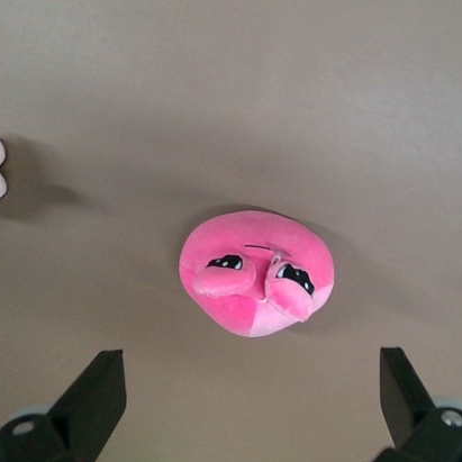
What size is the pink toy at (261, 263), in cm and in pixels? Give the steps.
True size ≈ 15.2 cm
Endpoints: (209, 316), (301, 225)
Size in pixels = √((301 - 209)² + (316 - 225)²) = 129 px
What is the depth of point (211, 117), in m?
0.58
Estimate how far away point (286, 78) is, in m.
0.57
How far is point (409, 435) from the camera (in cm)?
11.2
